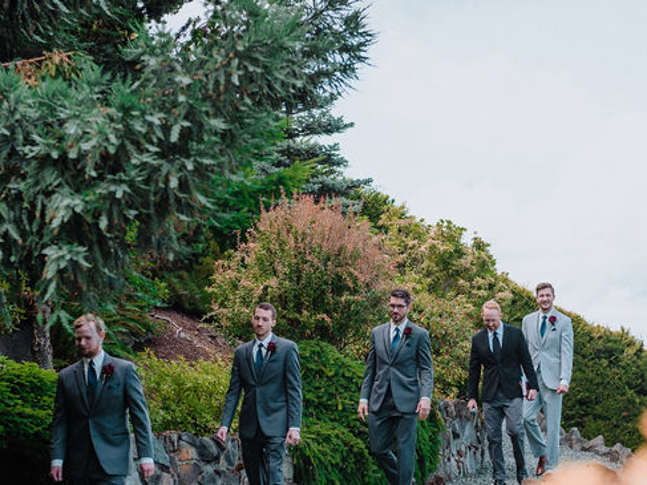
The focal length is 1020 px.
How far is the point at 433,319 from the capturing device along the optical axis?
666 inches

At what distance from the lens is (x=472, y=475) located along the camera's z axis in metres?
15.0

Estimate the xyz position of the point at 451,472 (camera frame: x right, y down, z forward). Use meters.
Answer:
(1.81, 3.26, 14.29)

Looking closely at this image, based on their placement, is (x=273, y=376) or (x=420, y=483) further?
(x=420, y=483)

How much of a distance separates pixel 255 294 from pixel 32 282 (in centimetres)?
880

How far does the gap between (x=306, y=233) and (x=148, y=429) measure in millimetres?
7849

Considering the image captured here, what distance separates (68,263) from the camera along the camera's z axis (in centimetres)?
575

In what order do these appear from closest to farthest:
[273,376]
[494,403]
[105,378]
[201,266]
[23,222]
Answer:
1. [23,222]
2. [105,378]
3. [273,376]
4. [494,403]
5. [201,266]

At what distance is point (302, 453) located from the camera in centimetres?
1092

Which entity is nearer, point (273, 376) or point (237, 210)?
point (273, 376)

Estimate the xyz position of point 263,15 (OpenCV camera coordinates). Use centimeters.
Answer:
(-36, -135, 614)

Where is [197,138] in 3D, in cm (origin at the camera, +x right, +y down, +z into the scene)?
(-74, -60, 598)

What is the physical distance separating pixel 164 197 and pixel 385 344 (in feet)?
15.5

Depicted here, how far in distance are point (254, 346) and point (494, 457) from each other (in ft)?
14.2

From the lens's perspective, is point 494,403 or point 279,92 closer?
point 279,92

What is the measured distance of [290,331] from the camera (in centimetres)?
1527

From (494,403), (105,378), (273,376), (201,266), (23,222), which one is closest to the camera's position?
(23,222)

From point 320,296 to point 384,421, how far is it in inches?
189

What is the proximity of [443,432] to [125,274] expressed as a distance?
27.1 feet

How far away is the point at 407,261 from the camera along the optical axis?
1957 centimetres

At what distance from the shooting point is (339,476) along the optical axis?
36.8ft

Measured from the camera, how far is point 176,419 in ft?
35.7

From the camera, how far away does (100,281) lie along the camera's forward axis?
6120 mm
